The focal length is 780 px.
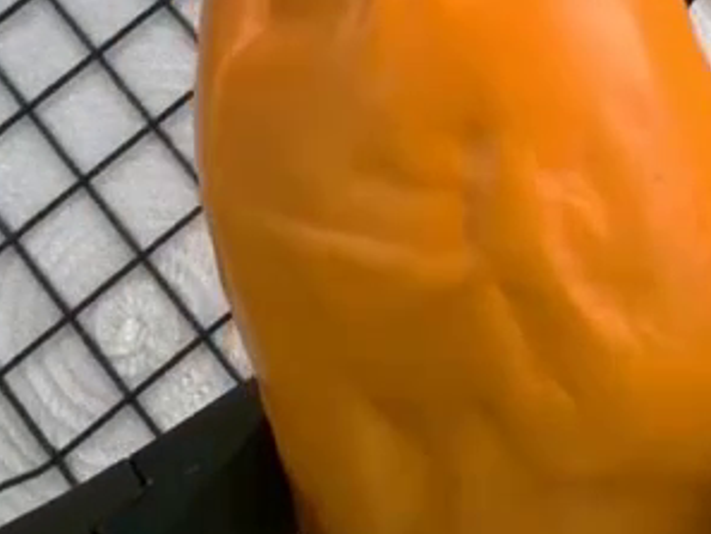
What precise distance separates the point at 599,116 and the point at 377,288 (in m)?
0.026

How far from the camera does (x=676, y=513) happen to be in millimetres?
79

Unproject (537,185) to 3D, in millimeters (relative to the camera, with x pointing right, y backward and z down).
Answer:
(16, -68, -7)

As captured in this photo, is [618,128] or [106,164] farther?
[106,164]

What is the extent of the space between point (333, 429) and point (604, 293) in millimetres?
31

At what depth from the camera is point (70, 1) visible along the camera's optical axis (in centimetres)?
24.2

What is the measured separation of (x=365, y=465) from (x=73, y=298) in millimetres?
168

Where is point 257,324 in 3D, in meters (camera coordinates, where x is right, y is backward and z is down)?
(-0.010, -0.082, 0.006)

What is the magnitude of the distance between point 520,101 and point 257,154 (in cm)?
2.7

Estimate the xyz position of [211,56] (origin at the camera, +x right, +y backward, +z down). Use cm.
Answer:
(-1.5, -8.3, -2.2)

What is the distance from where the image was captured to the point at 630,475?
7.5cm

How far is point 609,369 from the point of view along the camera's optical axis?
7.1 cm

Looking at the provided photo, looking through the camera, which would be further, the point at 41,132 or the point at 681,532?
the point at 41,132

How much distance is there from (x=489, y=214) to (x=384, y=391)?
0.021 metres

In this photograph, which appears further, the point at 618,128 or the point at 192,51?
the point at 192,51

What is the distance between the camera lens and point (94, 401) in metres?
0.223

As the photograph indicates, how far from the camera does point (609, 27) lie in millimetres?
68

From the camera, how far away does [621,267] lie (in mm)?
70

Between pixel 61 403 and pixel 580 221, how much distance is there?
0.623 ft

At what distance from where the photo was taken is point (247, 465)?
0.279 feet

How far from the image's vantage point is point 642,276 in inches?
2.76
